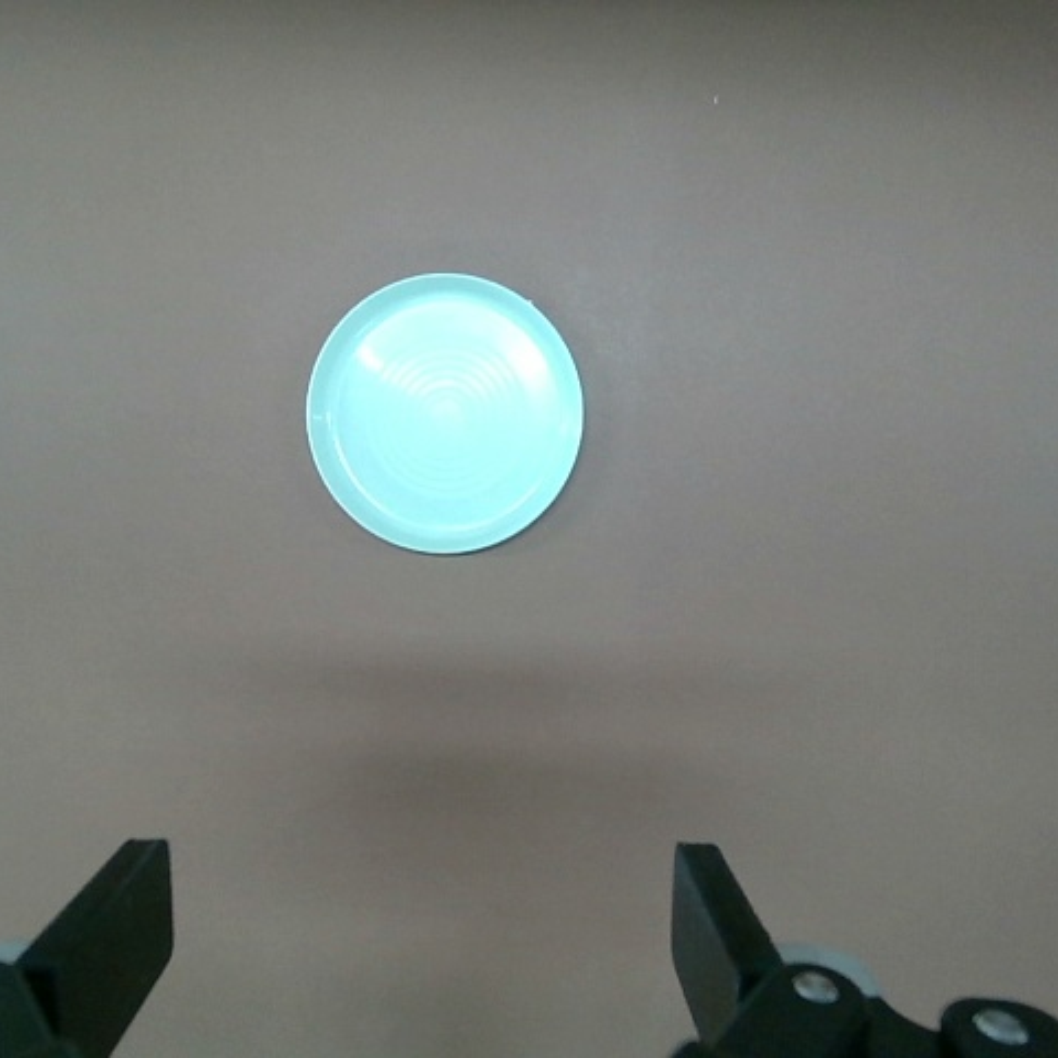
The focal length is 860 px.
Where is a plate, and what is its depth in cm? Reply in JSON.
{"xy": [444, 402], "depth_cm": 57.9}
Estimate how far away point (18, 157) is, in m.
0.582
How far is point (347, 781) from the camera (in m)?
0.609
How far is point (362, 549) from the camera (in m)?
0.593
